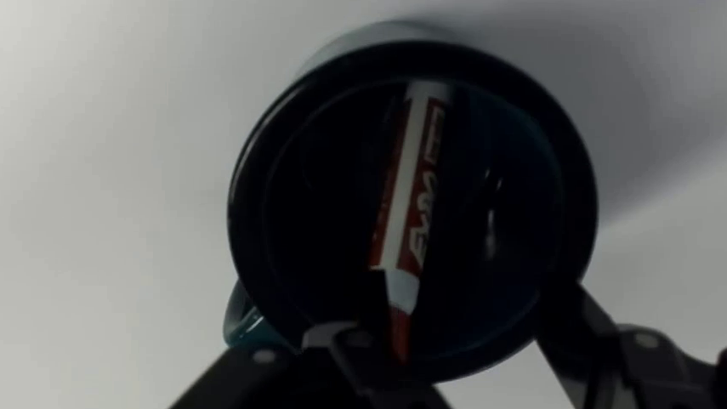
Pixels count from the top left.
What's the camera depth reading for the marker at <411, 178>? (in millimeters) No need to be exact. Digits only.
=> 187
What depth would a depth sensor at the camera report for the spot at pixel <652, 110>? (in millimeters) No need to be exact. Digits only.
=> 258
What is the distance between the camera and the spot at pixel <96, 383>? (in millimeters) No need to be exact. Digits only.
=> 301
Is the gap between the camera and the spot at pixel <142, 16> smaller than 380mm? Write 1 for yes and 0 for no.
=> 1
How far away from the viewer does the spot at pixel <15, 274> sit? (in millimeters) No need to be exact. Digits only.
=> 277
Check whether the distance from the camera to the spot at pixel <54, 227> is below 400mm. Write 1 for yes and 0 for no.
=> 1
please estimate depth for the spot at pixel <178, 265>
(in millimeters) No need to be exact. Digits only.
=> 278
Along the viewing direction, how far away is the spot at pixel <51, 398>? (in millimeters) No need to be exact. Digits only.
=> 303
